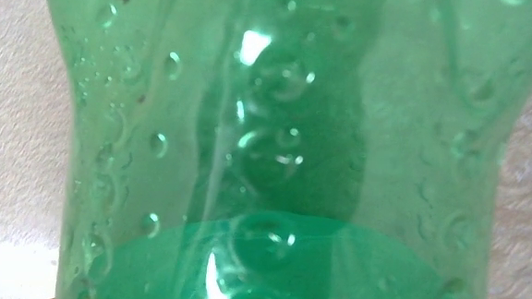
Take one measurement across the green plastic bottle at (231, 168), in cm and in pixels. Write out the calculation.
Physical size: about 10.5 cm
Endpoints: (70, 168), (498, 168)
Apparent size = 498 - 70 = 428 px
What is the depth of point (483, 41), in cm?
8.2
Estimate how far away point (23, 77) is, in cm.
8.6
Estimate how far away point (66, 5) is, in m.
0.082
